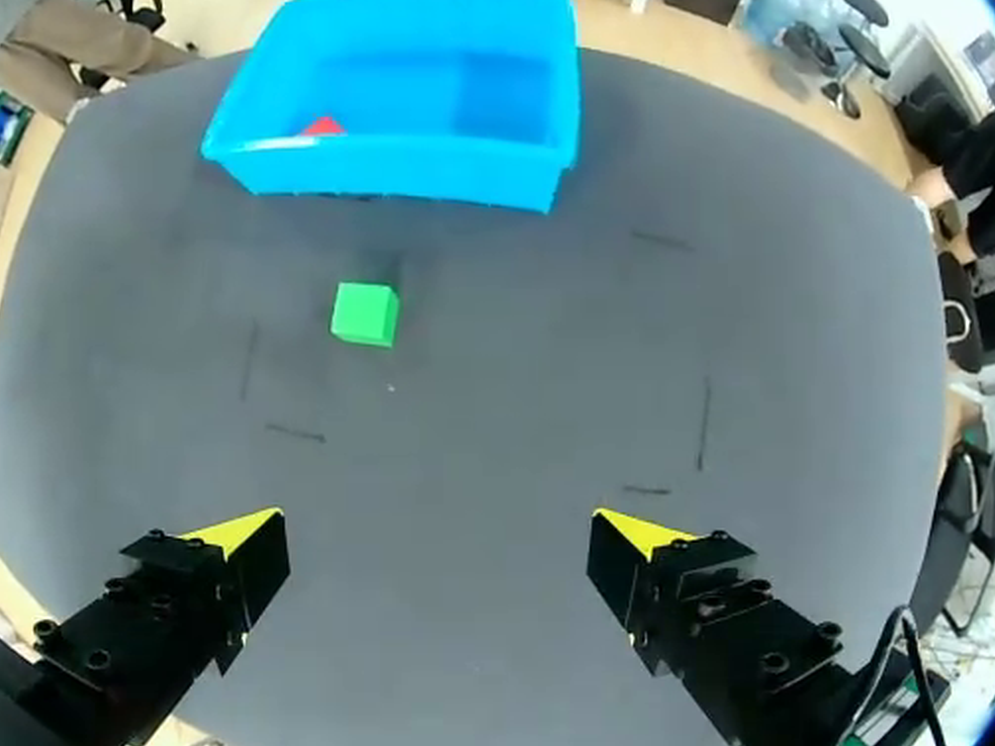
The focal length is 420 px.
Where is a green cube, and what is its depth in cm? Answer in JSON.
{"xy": [366, 307], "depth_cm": 22.7}
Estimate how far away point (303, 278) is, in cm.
26.3
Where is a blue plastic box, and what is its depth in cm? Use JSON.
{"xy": [446, 80], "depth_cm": 26.8}
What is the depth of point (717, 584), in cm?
6.3
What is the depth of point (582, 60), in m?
0.264
